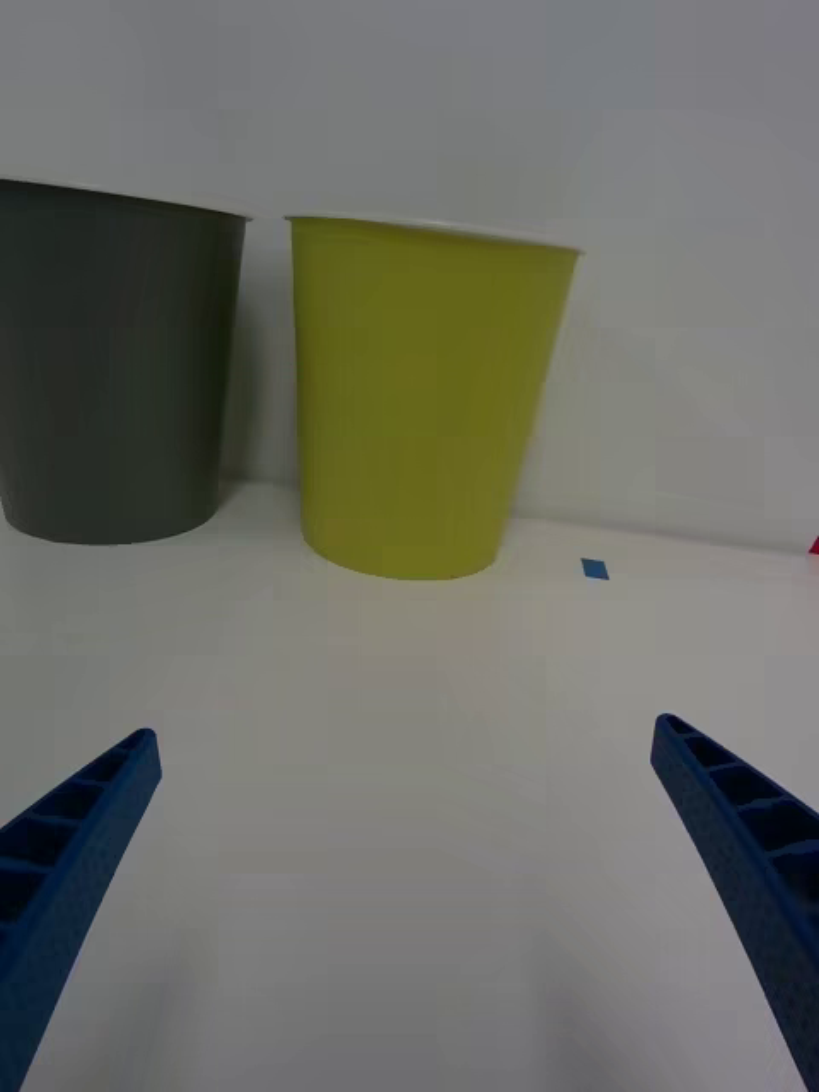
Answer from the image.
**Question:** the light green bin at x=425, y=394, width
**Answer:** I'd put it at 17.0 centimetres.

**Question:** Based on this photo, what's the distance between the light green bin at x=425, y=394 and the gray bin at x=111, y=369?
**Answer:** Close to 20.0 centimetres.

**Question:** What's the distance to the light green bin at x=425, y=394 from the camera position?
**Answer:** 41.9 centimetres from the camera.

